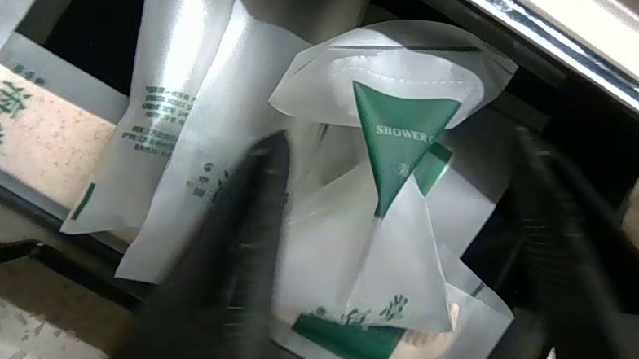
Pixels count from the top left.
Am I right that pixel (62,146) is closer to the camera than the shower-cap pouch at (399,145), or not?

no

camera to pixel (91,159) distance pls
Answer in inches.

5.9 inches

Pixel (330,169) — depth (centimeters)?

13.5 centimeters

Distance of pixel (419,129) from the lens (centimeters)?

11.7 centimeters

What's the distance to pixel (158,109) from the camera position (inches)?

5.2 inches

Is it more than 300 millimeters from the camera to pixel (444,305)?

no

